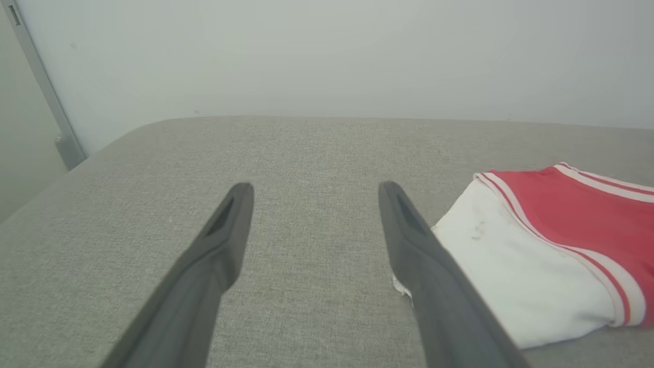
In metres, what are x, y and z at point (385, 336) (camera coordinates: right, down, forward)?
(0.035, 0.094, 0.199)

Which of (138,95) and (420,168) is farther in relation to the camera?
(138,95)

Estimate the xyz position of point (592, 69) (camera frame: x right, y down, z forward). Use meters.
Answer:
(0.480, -0.207, 0.551)

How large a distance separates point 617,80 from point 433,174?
1.693ft

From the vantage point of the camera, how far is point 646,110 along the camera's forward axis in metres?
0.58

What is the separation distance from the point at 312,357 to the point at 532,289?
147mm

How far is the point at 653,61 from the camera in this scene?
0.53m

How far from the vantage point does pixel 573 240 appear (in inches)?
8.90

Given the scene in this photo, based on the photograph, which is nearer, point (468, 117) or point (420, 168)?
point (420, 168)

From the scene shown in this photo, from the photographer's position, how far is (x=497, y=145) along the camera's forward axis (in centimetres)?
37.9

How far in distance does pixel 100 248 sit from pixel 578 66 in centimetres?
75.5

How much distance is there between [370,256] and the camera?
0.24m

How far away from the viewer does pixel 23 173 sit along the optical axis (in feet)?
2.17

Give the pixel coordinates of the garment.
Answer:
[647,237]

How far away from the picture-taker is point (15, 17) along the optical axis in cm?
59.5

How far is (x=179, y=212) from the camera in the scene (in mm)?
295

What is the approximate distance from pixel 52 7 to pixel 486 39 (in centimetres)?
84.4
